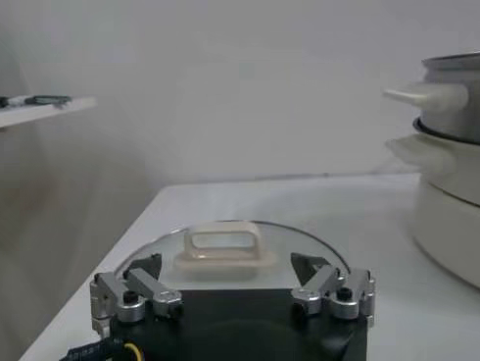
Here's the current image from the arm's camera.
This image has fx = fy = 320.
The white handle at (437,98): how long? 8.0 centimetres
